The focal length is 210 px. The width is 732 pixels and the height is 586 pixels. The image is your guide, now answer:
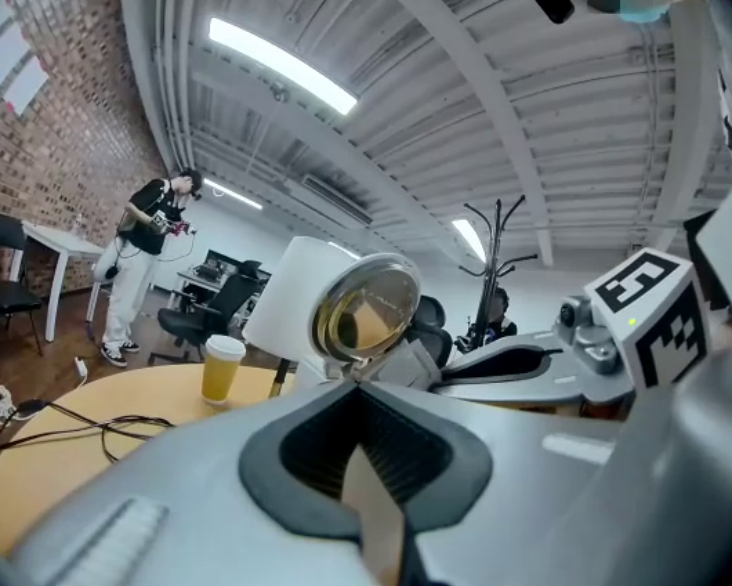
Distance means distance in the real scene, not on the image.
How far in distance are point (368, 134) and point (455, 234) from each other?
2.307 metres

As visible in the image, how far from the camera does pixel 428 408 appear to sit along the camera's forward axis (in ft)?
0.272

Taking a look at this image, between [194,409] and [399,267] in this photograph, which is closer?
[399,267]

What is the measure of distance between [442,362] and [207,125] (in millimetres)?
3994

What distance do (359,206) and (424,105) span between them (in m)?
2.110

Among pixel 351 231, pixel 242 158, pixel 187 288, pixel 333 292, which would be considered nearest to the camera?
pixel 333 292

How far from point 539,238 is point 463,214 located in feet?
3.850

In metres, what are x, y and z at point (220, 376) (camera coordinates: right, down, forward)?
(-0.306, 0.184, 0.375)

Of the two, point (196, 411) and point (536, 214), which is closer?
point (196, 411)

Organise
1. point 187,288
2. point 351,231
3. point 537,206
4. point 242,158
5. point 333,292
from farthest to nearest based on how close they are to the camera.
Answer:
point 351,231
point 187,288
point 242,158
point 537,206
point 333,292

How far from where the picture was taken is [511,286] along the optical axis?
10.851ft

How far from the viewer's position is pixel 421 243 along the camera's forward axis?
443.7cm

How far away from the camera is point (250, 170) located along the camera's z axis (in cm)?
276.6

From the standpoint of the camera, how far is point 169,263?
3221 millimetres

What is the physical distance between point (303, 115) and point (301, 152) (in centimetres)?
82.1

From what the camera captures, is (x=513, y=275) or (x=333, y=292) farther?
(x=513, y=275)

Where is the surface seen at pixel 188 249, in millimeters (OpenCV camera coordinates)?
(-3700, -863, 3463)

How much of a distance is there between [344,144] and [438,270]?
3.155 metres

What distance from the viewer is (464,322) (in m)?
3.719

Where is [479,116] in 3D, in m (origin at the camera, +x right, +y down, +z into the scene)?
(1.049, -1.544, 1.385)

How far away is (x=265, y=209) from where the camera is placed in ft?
13.970

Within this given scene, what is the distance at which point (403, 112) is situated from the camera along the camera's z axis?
1601 mm

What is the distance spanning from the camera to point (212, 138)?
2.101m
